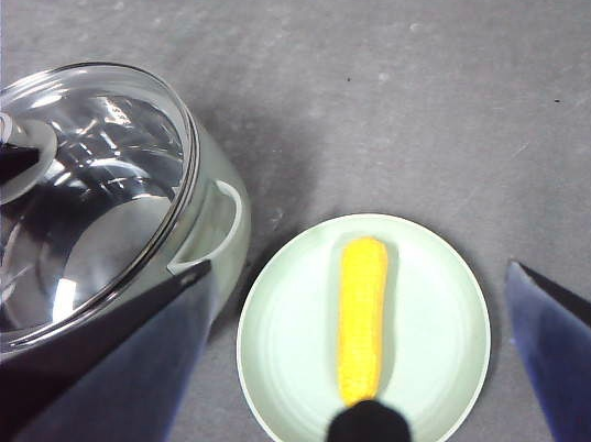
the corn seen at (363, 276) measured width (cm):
3.3
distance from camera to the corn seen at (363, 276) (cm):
39.7
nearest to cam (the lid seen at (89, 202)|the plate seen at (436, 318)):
plate
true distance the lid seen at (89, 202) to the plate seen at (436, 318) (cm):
34.4
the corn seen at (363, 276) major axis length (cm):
12.6
